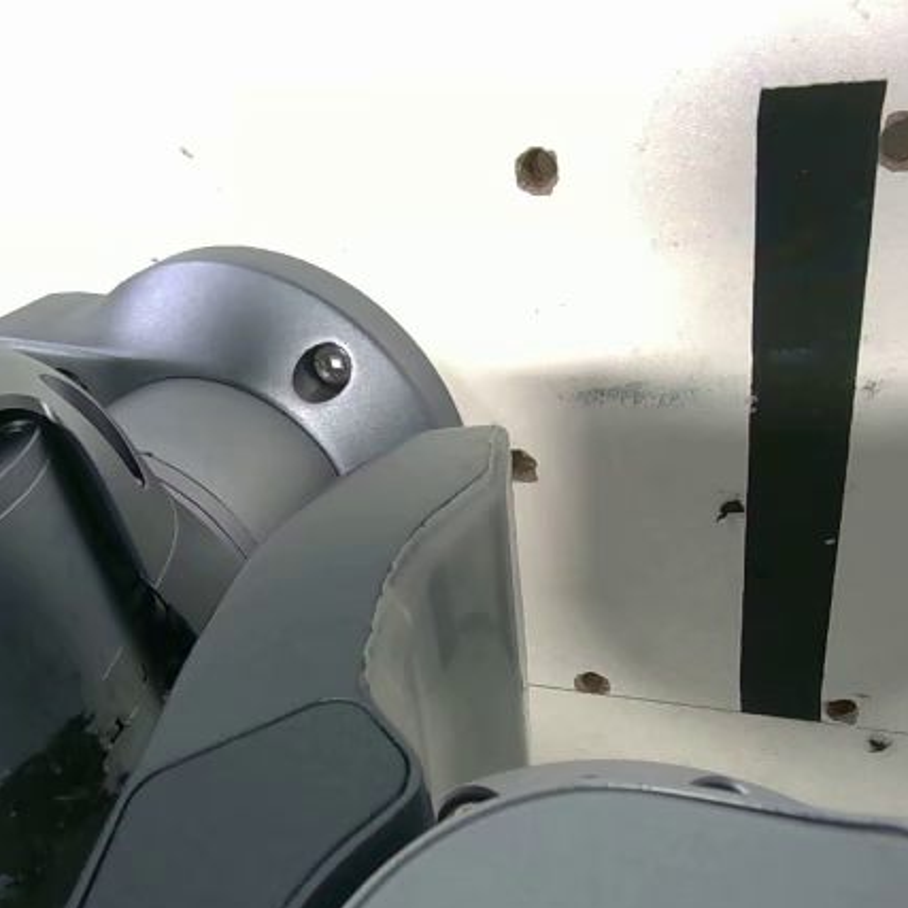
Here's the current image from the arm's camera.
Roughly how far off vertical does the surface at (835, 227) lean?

90°

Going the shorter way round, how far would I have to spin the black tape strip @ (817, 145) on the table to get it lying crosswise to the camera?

80°

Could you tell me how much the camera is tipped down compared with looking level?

54°

